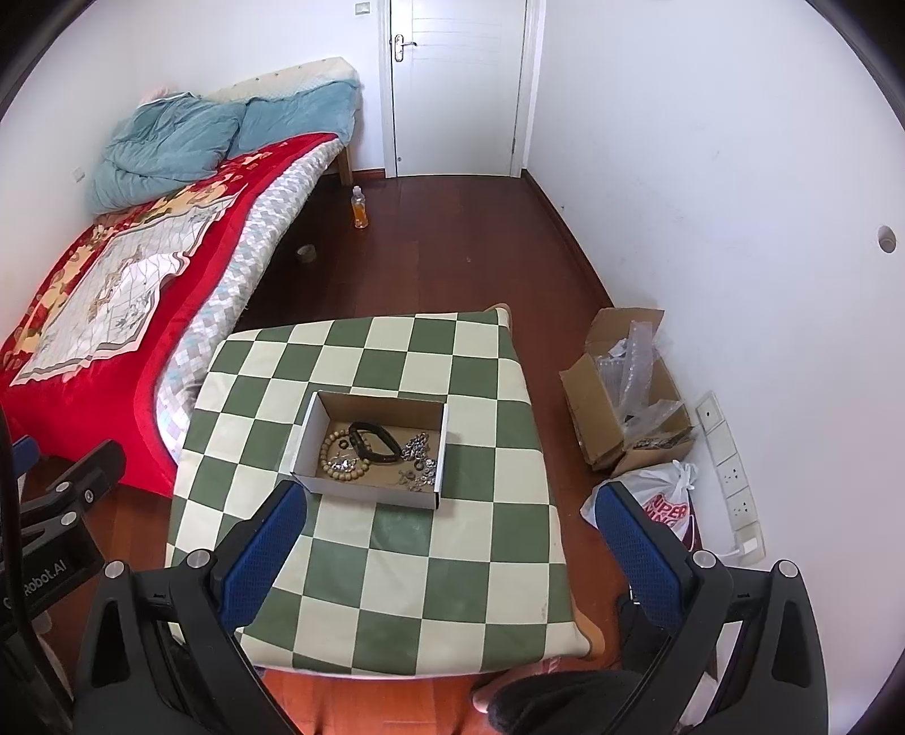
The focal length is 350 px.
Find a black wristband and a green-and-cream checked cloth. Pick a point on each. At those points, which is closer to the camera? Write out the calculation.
Black wristband: at (356, 427), depth ≈ 48.0 cm
Green-and-cream checked cloth: at (460, 588), depth ≈ 37.6 cm
Compare the depths: 37.6 < 48.0
Closer: green-and-cream checked cloth
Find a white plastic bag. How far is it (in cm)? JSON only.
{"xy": [661, 488], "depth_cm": 69.9}
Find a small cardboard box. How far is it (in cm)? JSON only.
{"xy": [403, 417], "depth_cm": 48.3}
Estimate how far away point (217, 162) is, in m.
1.284
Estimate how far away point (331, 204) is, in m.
1.869
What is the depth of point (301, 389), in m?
0.540
